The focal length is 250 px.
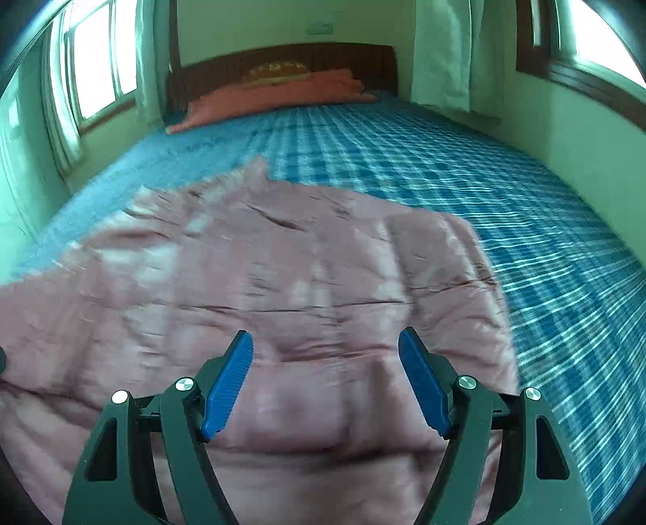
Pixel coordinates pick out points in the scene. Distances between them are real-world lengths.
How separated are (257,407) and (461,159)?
1.700 feet

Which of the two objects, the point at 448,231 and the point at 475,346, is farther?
the point at 448,231

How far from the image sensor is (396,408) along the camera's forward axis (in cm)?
10.7

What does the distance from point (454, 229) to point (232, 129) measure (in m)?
0.769

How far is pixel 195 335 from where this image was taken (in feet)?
0.453

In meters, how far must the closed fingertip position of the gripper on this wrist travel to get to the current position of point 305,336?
0.018

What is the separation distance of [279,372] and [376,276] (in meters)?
0.093

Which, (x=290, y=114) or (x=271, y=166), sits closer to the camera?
(x=271, y=166)

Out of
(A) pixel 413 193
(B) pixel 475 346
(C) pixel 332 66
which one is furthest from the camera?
(C) pixel 332 66

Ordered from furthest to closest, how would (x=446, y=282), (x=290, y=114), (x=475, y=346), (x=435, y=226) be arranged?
(x=290, y=114) → (x=435, y=226) → (x=446, y=282) → (x=475, y=346)

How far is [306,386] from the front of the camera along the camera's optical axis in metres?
0.119

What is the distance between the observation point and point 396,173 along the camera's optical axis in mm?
344

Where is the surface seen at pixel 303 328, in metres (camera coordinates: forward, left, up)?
(0.145, 0.012, -0.036)

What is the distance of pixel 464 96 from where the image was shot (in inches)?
18.44

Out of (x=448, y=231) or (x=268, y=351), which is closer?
(x=268, y=351)

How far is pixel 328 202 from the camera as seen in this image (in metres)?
0.245

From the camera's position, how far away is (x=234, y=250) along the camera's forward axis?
196 mm

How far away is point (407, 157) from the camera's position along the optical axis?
39.6 centimetres

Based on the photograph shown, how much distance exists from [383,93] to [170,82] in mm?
1365

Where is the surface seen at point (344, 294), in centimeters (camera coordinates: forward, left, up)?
(16.3, -1.4, -1.7)

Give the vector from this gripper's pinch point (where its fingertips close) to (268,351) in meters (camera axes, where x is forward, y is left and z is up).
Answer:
(0.006, 0.033, -0.012)

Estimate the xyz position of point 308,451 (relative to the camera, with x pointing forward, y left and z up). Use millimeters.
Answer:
(98, 8, -91)

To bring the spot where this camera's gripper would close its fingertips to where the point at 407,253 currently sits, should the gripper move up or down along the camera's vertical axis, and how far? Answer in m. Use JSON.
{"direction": "up", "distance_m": 0.048}

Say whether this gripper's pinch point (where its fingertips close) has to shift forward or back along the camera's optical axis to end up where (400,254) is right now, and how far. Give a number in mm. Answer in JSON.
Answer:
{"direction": "forward", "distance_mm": 56}

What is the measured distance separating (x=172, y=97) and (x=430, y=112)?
1.503 metres

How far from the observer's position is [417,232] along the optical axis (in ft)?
0.667

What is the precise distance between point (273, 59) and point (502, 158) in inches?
54.26
